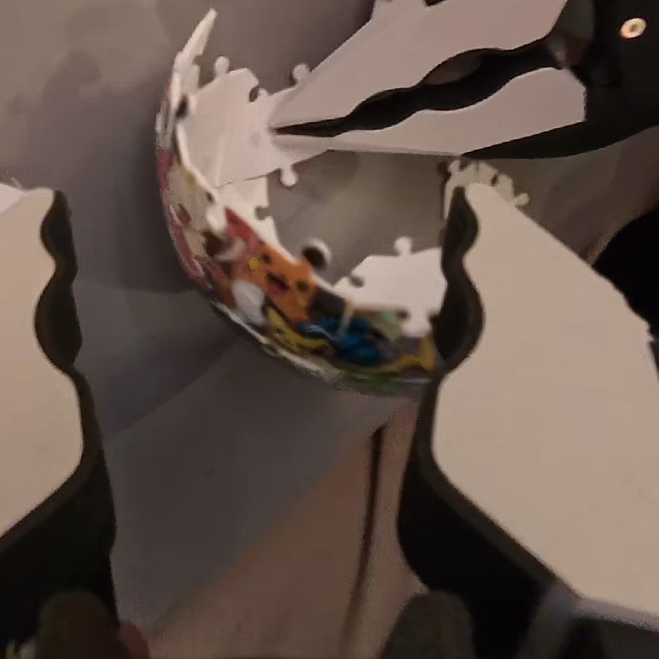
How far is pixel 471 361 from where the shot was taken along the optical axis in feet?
0.29

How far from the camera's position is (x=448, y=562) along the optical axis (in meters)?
0.08

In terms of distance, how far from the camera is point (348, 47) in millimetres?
211

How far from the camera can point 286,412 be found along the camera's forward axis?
27.3 centimetres

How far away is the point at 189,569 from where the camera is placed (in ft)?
0.85

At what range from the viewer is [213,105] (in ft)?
0.68

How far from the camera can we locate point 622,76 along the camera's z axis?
21.7 cm
